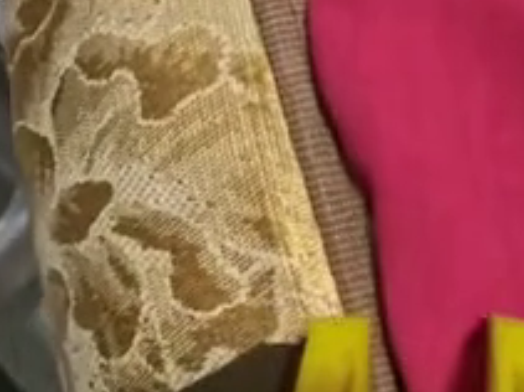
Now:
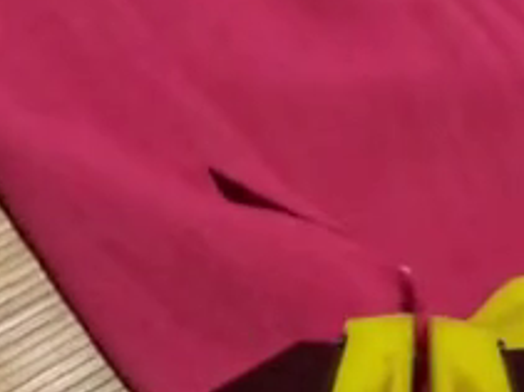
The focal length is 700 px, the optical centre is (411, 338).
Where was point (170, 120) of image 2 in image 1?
out of view
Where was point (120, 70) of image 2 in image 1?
out of view
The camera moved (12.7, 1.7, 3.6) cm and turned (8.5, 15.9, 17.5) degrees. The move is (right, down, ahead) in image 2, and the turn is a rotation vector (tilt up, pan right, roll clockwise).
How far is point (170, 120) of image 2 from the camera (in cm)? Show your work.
Same point in image 1: out of view, so can't triangulate
Depth by eye ≈ 26.0 cm
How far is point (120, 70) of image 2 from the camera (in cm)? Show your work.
Same point in image 1: out of view, so can't triangulate
Depth by eye ≈ 25.5 cm
